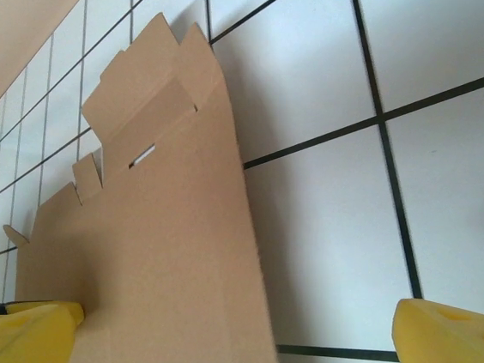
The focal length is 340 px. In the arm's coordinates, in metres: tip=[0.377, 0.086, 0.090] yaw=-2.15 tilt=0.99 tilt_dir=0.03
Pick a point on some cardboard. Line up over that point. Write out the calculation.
Cardboard: pixel (150, 245)
Spot straight below the gripper: (348, 309)
Error right in the image ≈ -0.140 m
Error up in the image ≈ 0.044 m
Image right, in the arm's axes = (cos(yaw), sin(yaw)) = (cos(-2.15), sin(-2.15)) = (-0.547, -0.837)
Image up, in the arm's axes = (-sin(yaw), cos(yaw)) = (0.837, -0.547)
Move = error right × image right + error up × image up = -0.140 × (-0.547, -0.837) + 0.044 × (0.837, -0.547) = (0.113, 0.093) m
New position = tip + move = (0.377, 0.086) + (0.113, 0.093) = (0.490, 0.179) m
Distance to move = √(0.113² + 0.093²) = 0.146 m
Lined up before the move (within 0.02 m)? 0.146 ≥ 0.02, so no
